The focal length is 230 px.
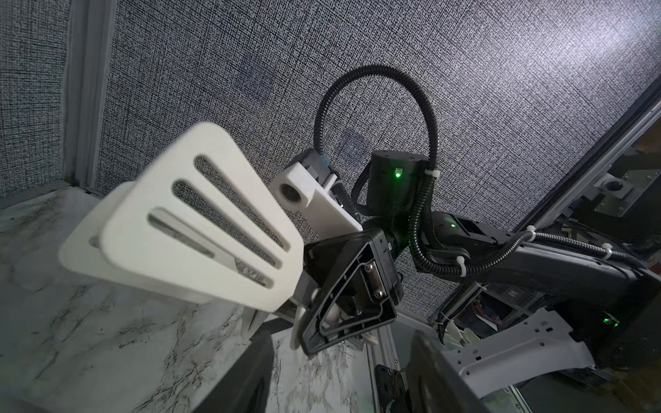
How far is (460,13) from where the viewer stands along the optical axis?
1.389 ft

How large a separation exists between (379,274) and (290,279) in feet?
0.245

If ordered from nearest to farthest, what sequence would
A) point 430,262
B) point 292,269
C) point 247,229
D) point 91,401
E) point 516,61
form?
point 247,229, point 292,269, point 430,262, point 91,401, point 516,61

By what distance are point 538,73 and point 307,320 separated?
0.630m

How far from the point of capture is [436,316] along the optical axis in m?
0.749

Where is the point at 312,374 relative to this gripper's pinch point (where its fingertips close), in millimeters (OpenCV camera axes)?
(-52, 232, 336)

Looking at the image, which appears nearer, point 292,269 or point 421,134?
point 292,269

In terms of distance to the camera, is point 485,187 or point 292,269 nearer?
point 292,269

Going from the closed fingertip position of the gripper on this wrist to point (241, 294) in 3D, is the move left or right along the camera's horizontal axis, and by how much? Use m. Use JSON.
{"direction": "left", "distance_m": 0.044}

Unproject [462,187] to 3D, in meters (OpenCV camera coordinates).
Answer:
(0.301, -0.057, 0.572)

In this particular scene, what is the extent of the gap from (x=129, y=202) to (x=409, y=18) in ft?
1.699

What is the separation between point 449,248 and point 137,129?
62.7 centimetres

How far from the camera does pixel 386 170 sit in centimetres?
22.5

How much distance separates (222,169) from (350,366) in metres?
0.510

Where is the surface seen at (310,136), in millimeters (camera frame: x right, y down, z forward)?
(-66, -152, 503)

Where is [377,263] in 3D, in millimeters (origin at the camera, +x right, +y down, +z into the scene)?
(28, 37, 176)

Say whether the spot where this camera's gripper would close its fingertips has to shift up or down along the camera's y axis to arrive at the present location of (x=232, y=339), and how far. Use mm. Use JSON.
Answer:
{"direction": "down", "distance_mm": 158}

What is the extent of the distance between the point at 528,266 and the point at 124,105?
724 mm

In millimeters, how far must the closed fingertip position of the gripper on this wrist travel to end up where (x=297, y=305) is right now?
62

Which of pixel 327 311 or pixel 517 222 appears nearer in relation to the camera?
pixel 327 311

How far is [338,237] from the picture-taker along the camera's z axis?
0.208 m

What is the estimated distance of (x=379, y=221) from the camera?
242 millimetres

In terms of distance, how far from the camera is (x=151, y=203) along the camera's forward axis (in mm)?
72

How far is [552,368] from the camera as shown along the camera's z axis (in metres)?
0.336

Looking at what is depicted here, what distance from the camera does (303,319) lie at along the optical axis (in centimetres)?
14.6

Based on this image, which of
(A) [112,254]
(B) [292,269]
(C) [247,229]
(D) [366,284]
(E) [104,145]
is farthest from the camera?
(E) [104,145]

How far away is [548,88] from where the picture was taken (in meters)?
0.487
